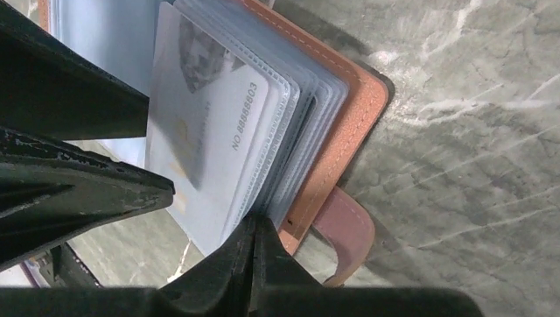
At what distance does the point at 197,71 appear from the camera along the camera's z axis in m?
0.126

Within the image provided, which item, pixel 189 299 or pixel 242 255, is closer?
pixel 189 299

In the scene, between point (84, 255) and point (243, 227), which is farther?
point (84, 255)

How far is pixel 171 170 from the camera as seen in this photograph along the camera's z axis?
0.511ft

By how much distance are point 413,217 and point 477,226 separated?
19 mm

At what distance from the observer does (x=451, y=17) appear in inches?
3.79

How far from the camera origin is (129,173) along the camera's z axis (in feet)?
0.407

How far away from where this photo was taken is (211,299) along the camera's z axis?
6.7 centimetres

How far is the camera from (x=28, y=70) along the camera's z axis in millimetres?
128

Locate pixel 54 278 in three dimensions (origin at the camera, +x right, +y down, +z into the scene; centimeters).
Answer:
(-24.4, 12.9, 39.7)

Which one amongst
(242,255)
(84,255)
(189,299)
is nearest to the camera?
(189,299)

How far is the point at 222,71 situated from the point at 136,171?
0.146 ft

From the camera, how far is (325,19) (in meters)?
0.117

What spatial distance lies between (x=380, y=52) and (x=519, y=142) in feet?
0.142

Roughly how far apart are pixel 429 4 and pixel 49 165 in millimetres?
110

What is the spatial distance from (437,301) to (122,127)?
149mm

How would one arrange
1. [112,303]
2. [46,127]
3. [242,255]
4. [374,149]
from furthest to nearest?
[46,127] > [374,149] > [242,255] > [112,303]

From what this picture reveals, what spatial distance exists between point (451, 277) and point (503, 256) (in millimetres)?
19

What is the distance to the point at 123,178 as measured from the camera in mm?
122

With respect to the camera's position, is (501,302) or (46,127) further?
(46,127)

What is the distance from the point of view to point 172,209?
6.57 inches

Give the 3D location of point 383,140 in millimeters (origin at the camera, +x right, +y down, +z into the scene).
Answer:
(32, -5, 119)

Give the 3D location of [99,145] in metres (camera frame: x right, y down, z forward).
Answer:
(-0.112, -0.008, 0.232)
